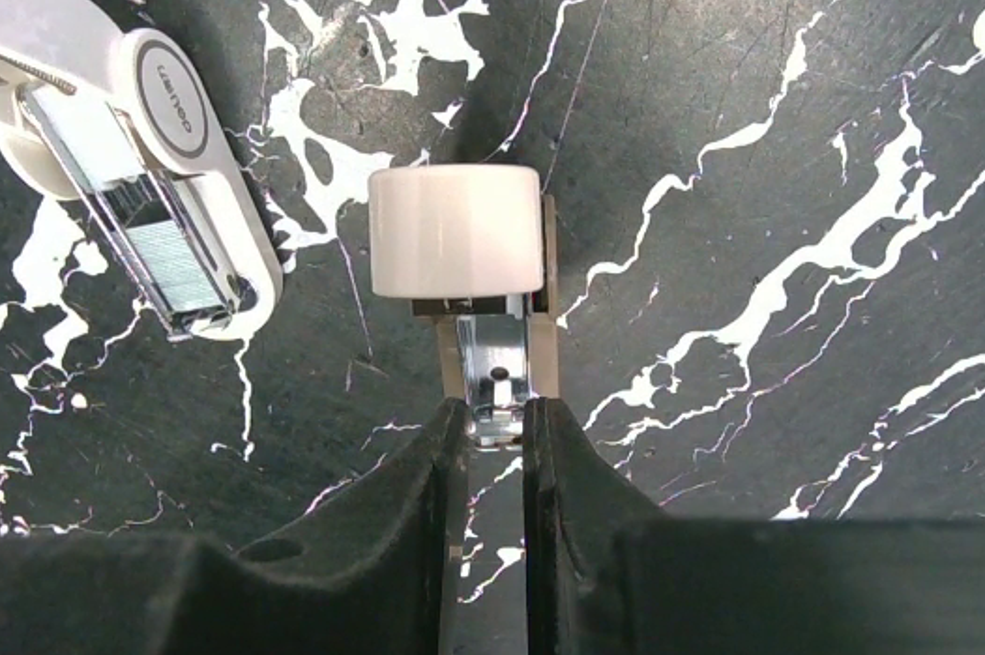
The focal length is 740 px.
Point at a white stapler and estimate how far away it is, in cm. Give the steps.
Position in the image: (100, 115)
Edge pixels: (34, 186), (175, 47)
Size in pixels = √((175 − 34)² + (186 − 47)²) = 198 px
True size ≈ 3.5 cm
Depth = focal length × true size ÷ size in pixels = 740 × 3.5 ÷ 198 = 13.1 cm
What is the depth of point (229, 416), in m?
0.19
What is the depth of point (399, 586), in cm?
6.2
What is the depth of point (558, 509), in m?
0.09
